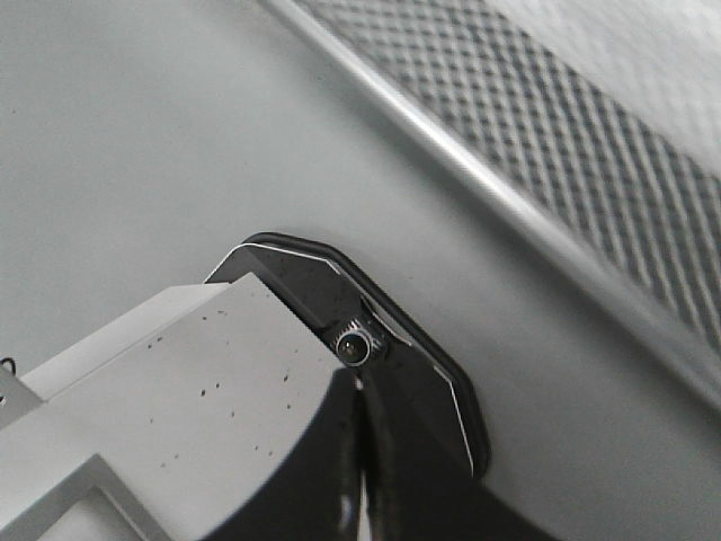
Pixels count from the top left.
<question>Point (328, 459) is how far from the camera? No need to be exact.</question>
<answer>78 mm</answer>
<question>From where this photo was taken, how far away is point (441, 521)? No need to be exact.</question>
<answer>62 mm</answer>
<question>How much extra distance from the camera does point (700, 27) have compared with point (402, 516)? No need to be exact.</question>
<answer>126 mm</answer>
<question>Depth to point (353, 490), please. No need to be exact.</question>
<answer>72 mm</answer>
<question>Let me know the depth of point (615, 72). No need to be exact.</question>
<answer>200 mm</answer>
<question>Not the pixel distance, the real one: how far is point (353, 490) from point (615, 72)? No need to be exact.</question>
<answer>185 mm</answer>
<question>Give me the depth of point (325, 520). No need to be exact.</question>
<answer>64 mm</answer>
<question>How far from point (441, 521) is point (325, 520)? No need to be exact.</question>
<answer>13 mm</answer>
